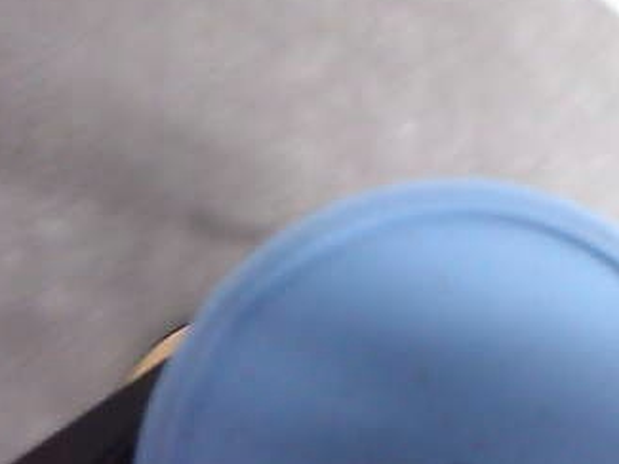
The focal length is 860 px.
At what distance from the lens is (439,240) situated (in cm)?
9.2

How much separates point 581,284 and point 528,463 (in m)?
0.019

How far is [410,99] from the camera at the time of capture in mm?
618

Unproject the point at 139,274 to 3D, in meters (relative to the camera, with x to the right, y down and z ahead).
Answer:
(-0.077, 0.019, 0.415)

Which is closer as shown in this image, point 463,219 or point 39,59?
point 463,219

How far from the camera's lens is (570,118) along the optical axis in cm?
80.9

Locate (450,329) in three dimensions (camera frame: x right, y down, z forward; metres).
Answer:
(0.015, 0.010, 0.090)

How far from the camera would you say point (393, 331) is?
0.091m

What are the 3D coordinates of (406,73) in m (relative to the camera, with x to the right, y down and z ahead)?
(0.070, -0.116, 0.623)

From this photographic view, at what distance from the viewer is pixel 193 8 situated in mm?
483

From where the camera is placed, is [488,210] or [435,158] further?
[435,158]

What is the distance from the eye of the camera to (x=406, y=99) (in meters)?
0.614

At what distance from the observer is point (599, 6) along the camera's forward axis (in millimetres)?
945

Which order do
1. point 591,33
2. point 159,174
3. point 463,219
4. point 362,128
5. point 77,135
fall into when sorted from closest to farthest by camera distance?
point 463,219 < point 77,135 < point 159,174 < point 362,128 < point 591,33

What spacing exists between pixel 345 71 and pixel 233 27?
0.096 meters

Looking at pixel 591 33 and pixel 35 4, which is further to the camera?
pixel 591 33

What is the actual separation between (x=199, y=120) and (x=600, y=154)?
1.677ft

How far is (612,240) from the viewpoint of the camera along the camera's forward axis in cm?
9.2

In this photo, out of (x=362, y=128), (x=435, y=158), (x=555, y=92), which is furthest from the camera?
(x=555, y=92)

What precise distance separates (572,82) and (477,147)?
0.743 feet

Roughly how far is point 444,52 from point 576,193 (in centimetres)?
20.6

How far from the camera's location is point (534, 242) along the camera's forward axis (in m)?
0.092

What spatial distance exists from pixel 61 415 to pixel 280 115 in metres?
0.215
